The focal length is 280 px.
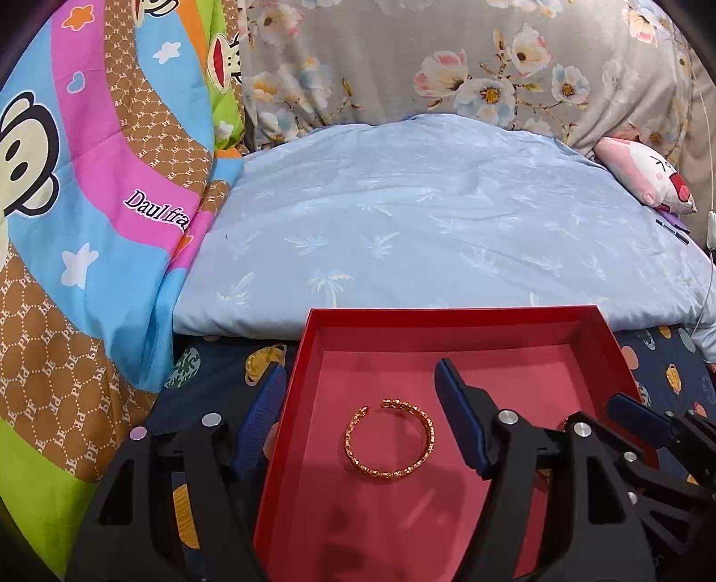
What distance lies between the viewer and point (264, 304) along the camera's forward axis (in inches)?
8.91

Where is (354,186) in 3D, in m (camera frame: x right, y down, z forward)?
(-0.006, -0.166, 0.414)

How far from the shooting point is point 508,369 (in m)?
0.195

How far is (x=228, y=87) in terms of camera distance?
53.3 cm

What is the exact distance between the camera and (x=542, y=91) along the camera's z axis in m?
0.580

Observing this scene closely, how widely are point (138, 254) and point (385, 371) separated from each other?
11.40 inches

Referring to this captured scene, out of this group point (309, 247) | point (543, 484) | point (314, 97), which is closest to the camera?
point (543, 484)

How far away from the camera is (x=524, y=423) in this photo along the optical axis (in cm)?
6.9

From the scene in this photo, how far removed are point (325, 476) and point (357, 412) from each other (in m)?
0.051

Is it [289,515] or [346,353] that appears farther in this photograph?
[346,353]

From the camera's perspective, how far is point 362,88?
0.708 m

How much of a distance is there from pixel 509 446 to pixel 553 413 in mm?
154

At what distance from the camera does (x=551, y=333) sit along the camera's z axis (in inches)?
7.63

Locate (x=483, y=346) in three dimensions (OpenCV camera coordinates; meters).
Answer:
(0.103, 0.045, 0.207)

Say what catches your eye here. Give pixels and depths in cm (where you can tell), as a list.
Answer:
- light blue pillow (425,233): 29.8 cm
- pink plush (649,175)
- red box (595,345)
- gold open bangle (389,441)
- colourful cartoon quilt (90,202)

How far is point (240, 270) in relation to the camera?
0.261 m

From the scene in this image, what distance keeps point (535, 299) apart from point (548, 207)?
0.857 ft

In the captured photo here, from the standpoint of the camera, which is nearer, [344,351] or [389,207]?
[344,351]
